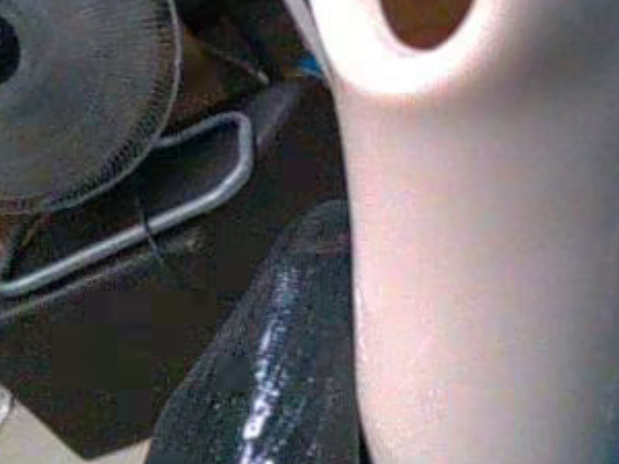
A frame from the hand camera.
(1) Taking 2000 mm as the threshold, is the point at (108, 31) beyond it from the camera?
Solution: No
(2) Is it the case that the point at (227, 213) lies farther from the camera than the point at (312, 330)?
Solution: Yes
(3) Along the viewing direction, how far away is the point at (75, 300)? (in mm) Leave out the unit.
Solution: 1185
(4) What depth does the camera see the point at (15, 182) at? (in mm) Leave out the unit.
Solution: 1146
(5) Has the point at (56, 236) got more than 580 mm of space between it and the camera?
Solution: Yes
